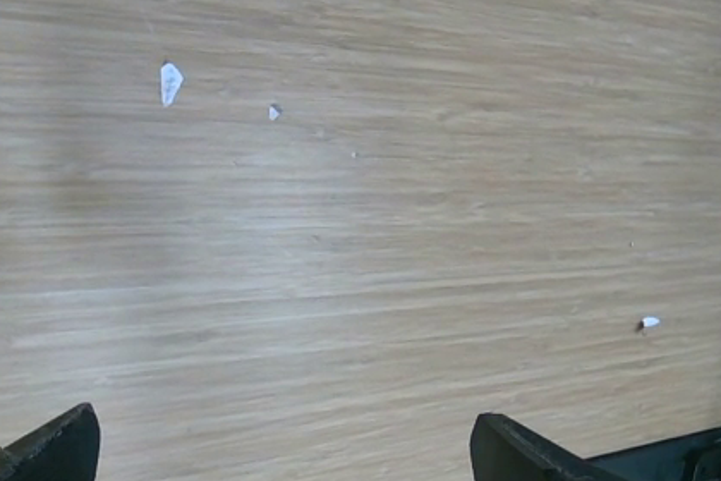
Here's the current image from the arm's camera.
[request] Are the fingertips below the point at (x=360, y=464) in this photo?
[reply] no
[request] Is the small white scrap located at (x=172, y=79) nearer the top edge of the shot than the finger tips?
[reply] yes
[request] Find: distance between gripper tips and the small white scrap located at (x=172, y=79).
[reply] about 180 mm
